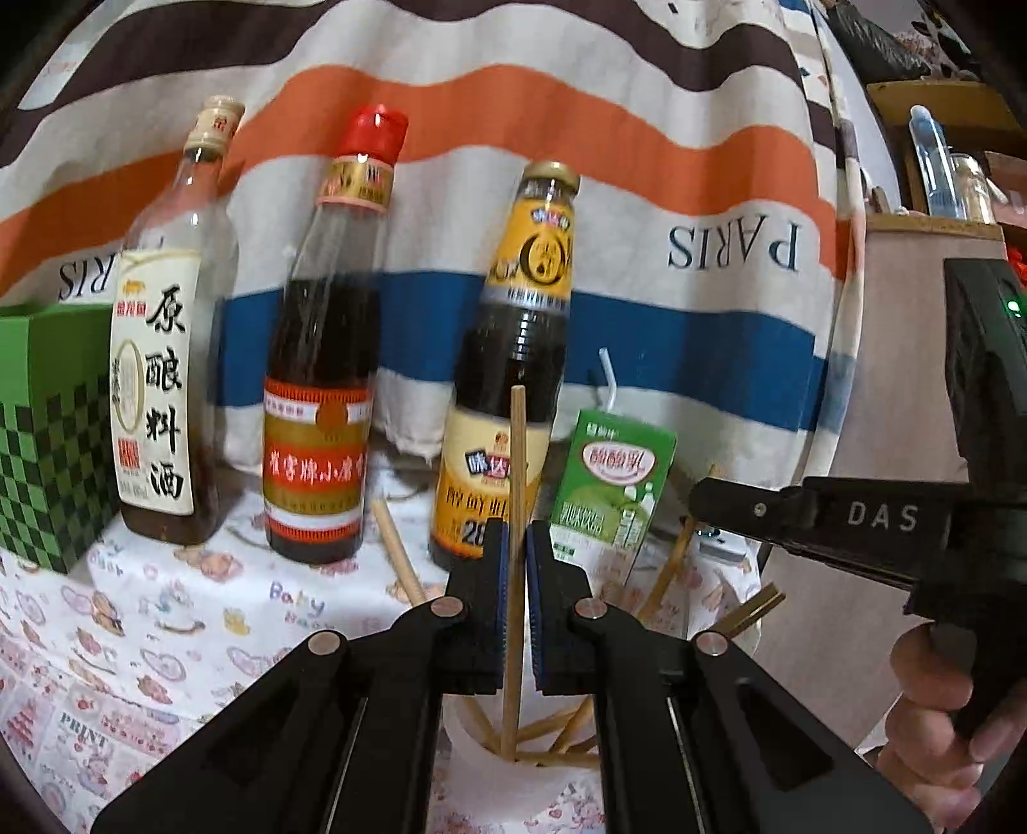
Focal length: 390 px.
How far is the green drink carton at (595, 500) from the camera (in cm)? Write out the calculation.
Actual size ≈ 6.4 cm
Edges: (558, 489), (651, 517)
Size in the image = sqrt((651 - 558)^2 + (517 - 489)^2) = 97 px
Distance = focal length * actual size / size in the image = 390 * 6.4 / 97 = 25.7 cm
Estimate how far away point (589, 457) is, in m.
0.249
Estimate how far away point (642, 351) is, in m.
0.281
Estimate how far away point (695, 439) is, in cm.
25.4
